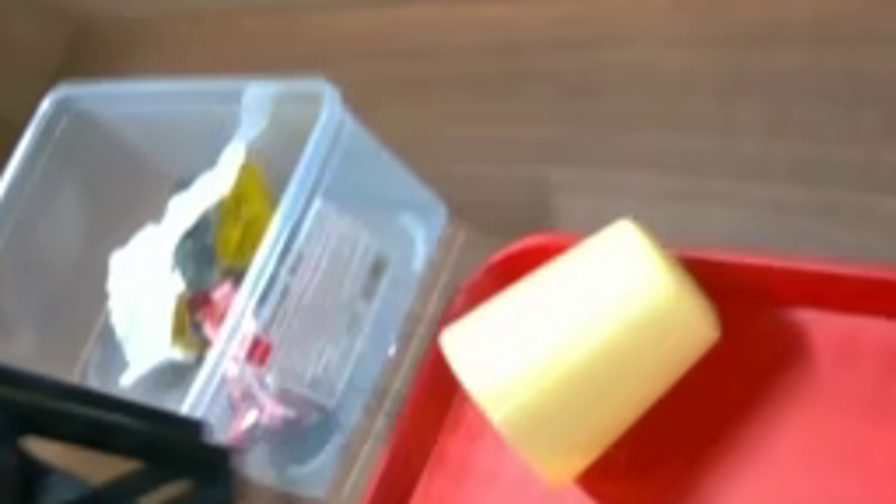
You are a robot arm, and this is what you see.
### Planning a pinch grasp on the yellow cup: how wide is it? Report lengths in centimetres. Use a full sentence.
Side to side, the width of the yellow cup is about 8.3 centimetres.

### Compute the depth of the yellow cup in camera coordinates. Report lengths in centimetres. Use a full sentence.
From the lens, the yellow cup is about 39.7 centimetres away.

